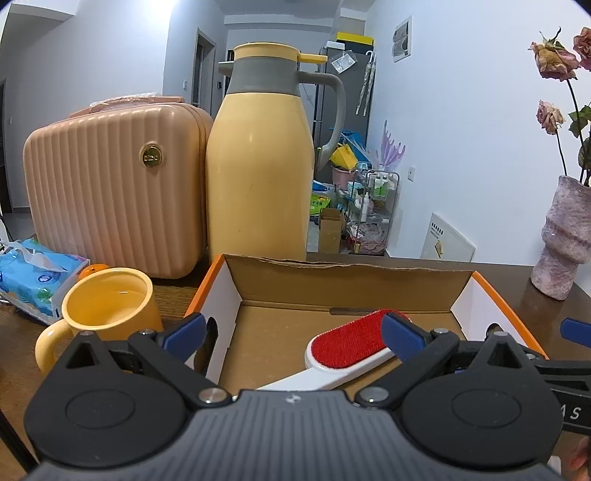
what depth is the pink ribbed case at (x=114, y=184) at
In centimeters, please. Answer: Maybe 28.1 centimeters.
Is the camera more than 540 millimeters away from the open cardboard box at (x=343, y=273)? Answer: no
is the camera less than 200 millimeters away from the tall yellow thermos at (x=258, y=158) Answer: no
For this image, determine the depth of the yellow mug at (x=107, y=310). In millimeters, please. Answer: Approximately 240 millimeters.
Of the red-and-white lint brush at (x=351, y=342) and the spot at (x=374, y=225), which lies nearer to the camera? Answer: The red-and-white lint brush at (x=351, y=342) is closer.
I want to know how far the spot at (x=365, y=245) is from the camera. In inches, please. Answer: Roughly 81.1 inches from the viewpoint.
